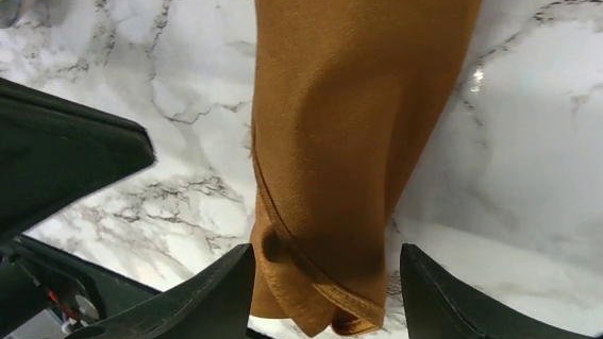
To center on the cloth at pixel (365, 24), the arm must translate right.
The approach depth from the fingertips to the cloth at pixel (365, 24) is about 15 millimeters.
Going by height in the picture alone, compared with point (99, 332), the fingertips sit higher.
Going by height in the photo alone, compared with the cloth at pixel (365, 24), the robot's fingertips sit lower.
